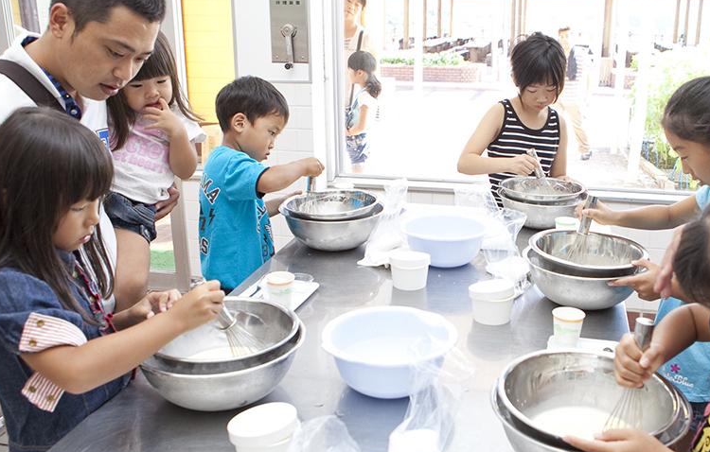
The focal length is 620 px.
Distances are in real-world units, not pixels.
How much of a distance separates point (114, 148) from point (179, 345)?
1003 mm

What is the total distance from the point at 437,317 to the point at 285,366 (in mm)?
364

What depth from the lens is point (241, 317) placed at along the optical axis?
1.47m

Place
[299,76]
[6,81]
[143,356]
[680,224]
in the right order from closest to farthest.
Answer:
[143,356] < [6,81] < [680,224] < [299,76]

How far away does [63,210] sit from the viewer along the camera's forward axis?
1.19 m

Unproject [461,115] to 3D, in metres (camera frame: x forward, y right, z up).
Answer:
(4.58, 0.79, 0.81)

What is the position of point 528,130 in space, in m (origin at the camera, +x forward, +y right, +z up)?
(2.76, 0.78, 0.42)

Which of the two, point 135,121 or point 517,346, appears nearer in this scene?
point 517,346

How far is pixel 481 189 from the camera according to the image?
2328mm

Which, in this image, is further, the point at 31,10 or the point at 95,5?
the point at 31,10

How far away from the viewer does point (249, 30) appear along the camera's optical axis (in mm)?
3720

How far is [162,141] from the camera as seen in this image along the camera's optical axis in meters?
2.24

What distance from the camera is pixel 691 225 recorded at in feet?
3.28

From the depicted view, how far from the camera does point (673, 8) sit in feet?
11.7

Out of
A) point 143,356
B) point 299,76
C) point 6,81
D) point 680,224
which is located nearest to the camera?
point 143,356

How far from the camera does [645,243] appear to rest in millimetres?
3468

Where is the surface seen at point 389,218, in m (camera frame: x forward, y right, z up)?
(2.17, 0.12, 0.02)

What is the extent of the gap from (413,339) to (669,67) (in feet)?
10.0

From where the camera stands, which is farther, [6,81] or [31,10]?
[31,10]

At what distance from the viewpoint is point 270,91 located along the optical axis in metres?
2.26

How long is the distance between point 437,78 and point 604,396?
3.47m

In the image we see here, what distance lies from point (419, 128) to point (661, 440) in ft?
12.1

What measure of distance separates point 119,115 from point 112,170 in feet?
2.98
